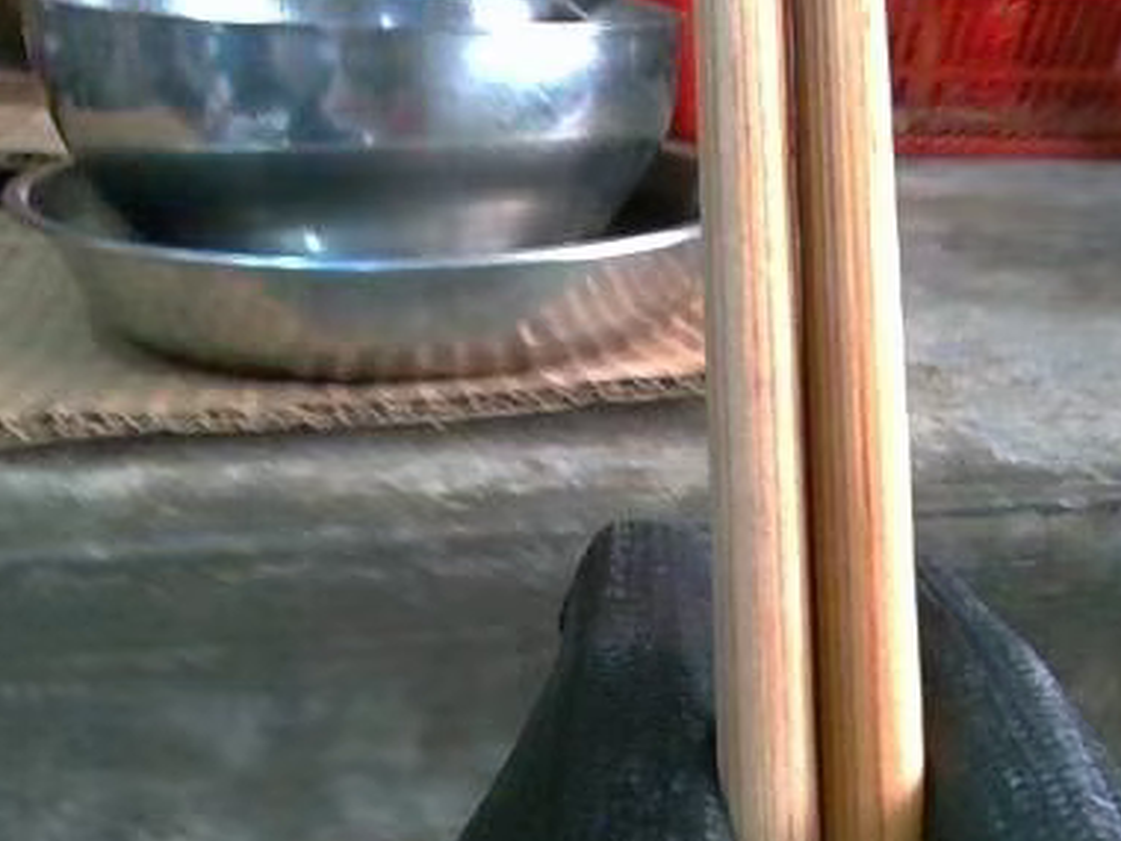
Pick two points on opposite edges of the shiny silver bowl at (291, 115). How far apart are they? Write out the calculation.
Real size ≈ 12.9 cm
Edges: (50, 108), (664, 127)
Apparent size = √((664 - 50)² + (127 - 108)²) = 614 px
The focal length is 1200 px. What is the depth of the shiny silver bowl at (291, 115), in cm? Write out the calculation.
Depth = focal length × real size / apparent size = 1200 × 12.9 / 614 = 25.2 cm
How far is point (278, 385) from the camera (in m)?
0.234
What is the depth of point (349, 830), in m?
0.229
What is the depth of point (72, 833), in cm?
21.5
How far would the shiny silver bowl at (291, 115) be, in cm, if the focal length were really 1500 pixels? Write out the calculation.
Depth = focal length × real size / apparent size = 1500 × 12.9 / 614 = 31.5 cm
